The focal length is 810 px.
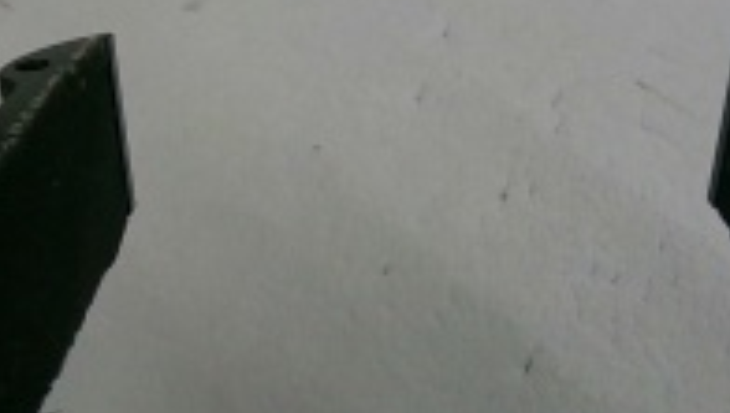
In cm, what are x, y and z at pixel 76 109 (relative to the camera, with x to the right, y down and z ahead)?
(-3.4, -1.1, 9.3)

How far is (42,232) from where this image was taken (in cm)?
8.5

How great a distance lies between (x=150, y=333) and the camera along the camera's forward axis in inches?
5.43

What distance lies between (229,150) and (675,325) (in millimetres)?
87

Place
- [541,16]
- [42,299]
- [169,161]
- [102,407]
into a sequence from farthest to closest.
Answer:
[541,16] > [169,161] > [102,407] > [42,299]

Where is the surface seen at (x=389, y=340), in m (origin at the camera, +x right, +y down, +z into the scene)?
(0.004, 0.022, 0.140)

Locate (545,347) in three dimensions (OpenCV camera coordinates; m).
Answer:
(0.031, 0.024, 0.141)

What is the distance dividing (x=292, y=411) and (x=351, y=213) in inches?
1.47

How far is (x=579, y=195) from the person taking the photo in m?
0.157

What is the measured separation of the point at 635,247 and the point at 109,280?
0.095 m

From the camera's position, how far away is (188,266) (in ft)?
0.473

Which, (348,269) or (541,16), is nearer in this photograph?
(348,269)

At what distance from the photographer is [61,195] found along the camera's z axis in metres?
0.089

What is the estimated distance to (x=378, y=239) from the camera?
14.9 cm

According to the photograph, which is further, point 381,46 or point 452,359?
point 381,46

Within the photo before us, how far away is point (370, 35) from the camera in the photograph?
17.3 cm

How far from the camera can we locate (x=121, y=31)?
16.9 centimetres

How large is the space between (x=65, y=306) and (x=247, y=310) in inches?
2.08

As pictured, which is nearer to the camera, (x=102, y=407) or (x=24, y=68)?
(x=24, y=68)

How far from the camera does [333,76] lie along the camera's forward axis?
167 mm

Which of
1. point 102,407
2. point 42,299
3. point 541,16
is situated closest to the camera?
point 42,299

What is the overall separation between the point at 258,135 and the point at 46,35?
52mm

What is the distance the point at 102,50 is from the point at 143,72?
0.213 feet
